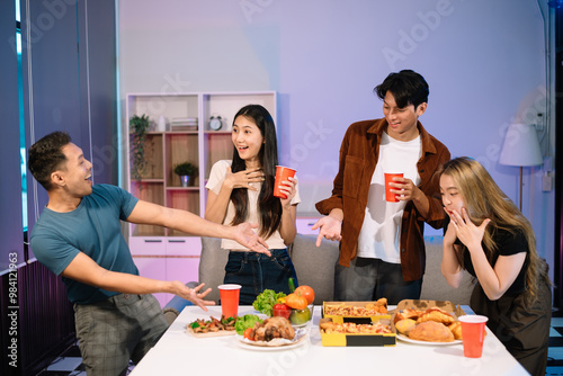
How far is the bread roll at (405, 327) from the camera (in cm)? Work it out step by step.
Opposite edges: (394, 325), (415, 325)
Physical size ~ 7.4 cm
Size in the image = 415 - 394 = 21 px
Focal length ~ 540 px
Depth = focal length * physical size / size in the image = 540 * 7.4 / 21 = 190.3 cm
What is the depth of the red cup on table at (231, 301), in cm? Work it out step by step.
Opposite edges: (227, 284), (227, 318)
Physical size ~ 13.2 cm
Size in the image = 318 - 284 = 34 px
Depth = focal length * physical size / size in the image = 540 * 13.2 / 34 = 209.6 cm
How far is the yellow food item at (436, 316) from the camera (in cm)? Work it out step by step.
Opposite edges: (418, 317), (456, 320)
Physical size ~ 13.6 cm
Size in the image = sqrt((456 - 418)**2 + (320 - 317)**2) = 38 px
Depth = focal length * physical size / size in the image = 540 * 13.6 / 38 = 193.3 cm
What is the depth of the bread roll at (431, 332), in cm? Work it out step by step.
Opposite edges: (407, 332), (454, 336)
Physical size ~ 15.9 cm
Size in the image = sqrt((454 - 407)**2 + (336 - 332)**2) = 47 px
Depth = focal length * physical size / size in the image = 540 * 15.9 / 47 = 182.7 cm
